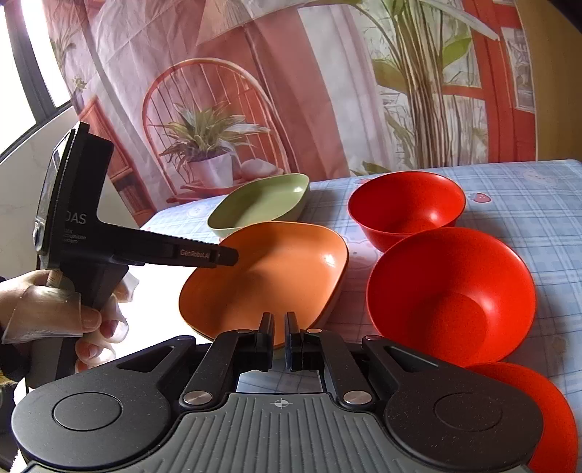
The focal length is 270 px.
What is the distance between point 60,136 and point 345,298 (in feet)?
4.01

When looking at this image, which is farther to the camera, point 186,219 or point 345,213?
point 186,219

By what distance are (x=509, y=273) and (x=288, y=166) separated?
0.50 metres

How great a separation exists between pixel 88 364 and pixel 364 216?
0.918 ft

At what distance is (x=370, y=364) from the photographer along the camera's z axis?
7.8 cm

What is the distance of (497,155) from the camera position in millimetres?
342

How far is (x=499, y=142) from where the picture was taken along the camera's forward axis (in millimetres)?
326

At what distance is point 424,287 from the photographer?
0.19 metres

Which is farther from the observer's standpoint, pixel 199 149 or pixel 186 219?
pixel 199 149

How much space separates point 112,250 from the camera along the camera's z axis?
146 millimetres

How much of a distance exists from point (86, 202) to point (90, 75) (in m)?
0.84

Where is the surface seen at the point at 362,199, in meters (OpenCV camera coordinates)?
(0.089, -0.057, 0.276)

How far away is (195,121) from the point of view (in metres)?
0.57

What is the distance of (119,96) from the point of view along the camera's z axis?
0.59 metres

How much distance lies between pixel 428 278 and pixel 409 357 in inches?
5.64

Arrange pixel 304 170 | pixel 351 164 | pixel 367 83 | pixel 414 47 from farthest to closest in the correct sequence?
pixel 304 170, pixel 351 164, pixel 367 83, pixel 414 47

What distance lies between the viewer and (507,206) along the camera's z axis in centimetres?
23.5

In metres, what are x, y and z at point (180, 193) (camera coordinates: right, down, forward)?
(-0.293, -0.182, 0.773)

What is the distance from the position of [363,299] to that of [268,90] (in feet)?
1.45

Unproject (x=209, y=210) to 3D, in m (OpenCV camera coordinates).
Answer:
(-0.132, -0.082, 0.515)

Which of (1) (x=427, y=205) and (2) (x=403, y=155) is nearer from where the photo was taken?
(1) (x=427, y=205)

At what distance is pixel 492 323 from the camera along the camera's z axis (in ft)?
0.48

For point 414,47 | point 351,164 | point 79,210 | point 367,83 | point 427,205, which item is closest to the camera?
point 79,210
